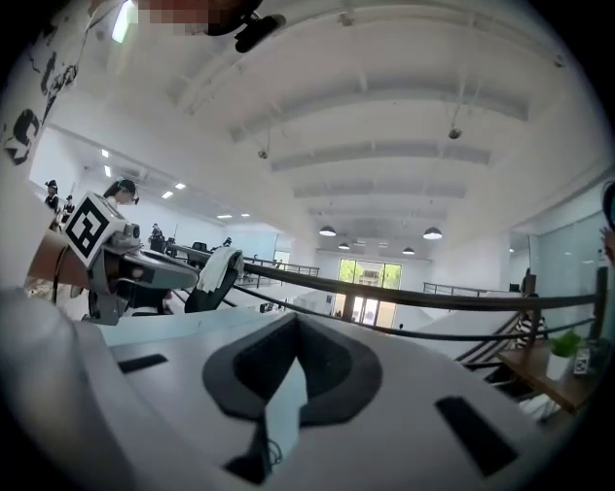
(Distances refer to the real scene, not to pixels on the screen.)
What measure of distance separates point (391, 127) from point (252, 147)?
3.15 meters

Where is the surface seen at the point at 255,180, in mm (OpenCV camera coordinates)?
(-1423, -1799, 3690)

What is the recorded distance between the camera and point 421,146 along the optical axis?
2.46 metres

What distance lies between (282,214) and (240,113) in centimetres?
324.6

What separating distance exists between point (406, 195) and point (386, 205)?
798 millimetres

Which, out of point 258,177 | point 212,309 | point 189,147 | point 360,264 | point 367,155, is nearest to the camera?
point 212,309

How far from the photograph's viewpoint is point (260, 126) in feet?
8.27

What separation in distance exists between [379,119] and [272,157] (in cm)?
279.6

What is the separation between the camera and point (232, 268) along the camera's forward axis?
1.09 m

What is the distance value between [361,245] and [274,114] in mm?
5402

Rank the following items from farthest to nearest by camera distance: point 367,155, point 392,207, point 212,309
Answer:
point 392,207 → point 367,155 → point 212,309

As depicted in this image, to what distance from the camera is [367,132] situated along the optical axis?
8.288ft

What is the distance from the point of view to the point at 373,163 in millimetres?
3324

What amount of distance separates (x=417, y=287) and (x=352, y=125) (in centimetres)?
591.8

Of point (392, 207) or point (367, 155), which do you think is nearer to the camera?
point (367, 155)

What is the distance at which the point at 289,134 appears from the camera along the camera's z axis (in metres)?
2.77

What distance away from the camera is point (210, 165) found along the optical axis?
98.46 inches

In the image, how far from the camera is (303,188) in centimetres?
494.1

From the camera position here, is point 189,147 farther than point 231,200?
No

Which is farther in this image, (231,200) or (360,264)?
(360,264)

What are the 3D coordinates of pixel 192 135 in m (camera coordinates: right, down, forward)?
(-2.219, -2.146, 1.955)

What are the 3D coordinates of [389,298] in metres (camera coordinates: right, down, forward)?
(0.456, 0.296, 0.732)

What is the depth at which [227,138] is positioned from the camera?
103.94 inches
